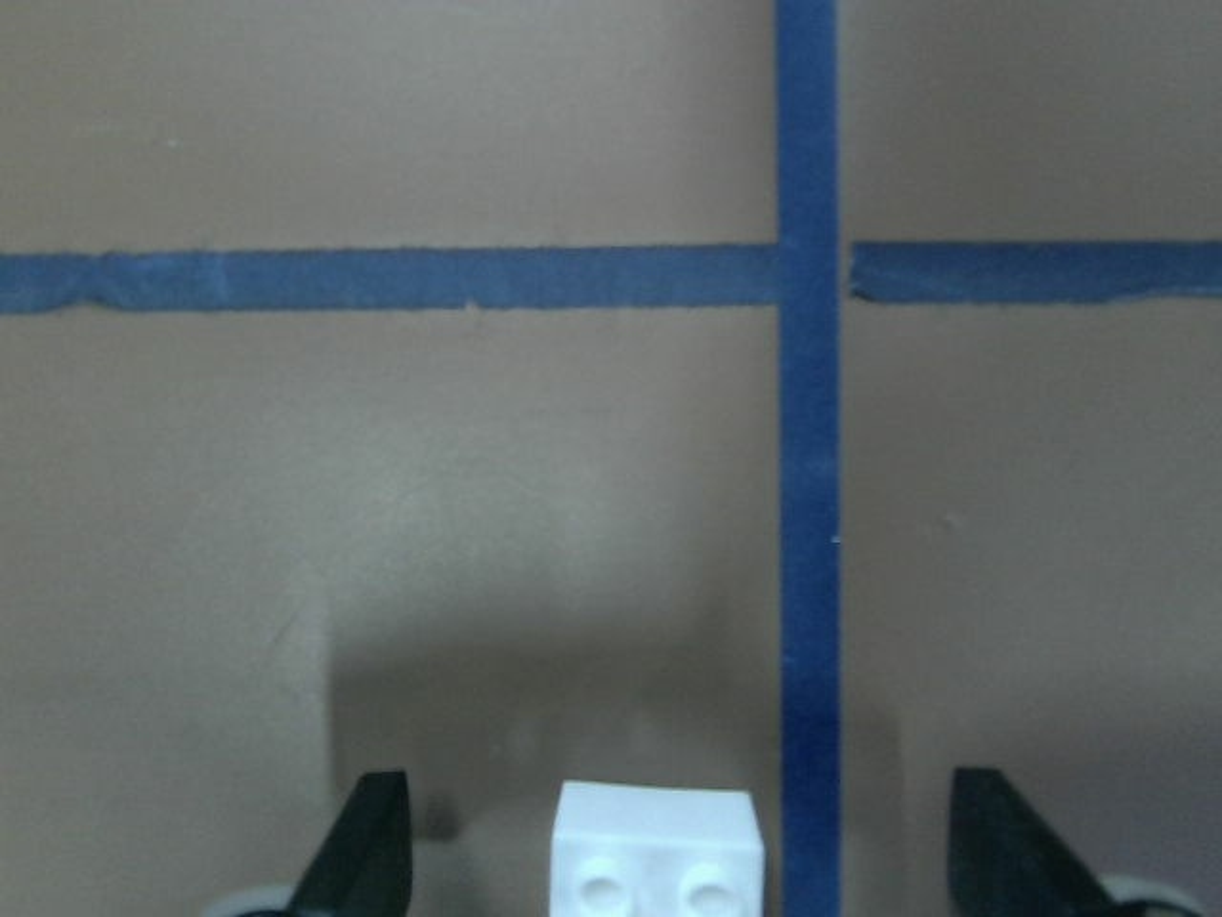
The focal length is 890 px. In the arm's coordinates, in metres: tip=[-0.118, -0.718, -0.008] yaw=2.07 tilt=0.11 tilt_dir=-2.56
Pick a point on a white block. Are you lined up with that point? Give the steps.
White block: pixel (638, 851)
Going straight down, the gripper lands at: (684, 779)
Gap right in the image ~ -0.009 m
Gap up in the image ~ -0.003 m
Image right, in the arm's axes = (cos(yaw), sin(yaw)) = (cos(2.07), sin(2.07)) = (-0.479, 0.878)
Image up, in the arm's axes = (-sin(yaw), cos(yaw)) = (-0.878, -0.479)
Move = gap right * image right + gap up * image up = -0.009 * (-0.479, 0.878) + (-0.003) * (-0.878, -0.479) = (0.007, -0.006) m
Target = tip + move = (-0.118, -0.718) + (0.007, -0.006) = (-0.111, -0.724) m
Distance to move = sqrt(0.007**2 + (-0.006)**2) = 0.009 m
Lined up (within 0.02 m)? 0.009 < 0.02, so yes
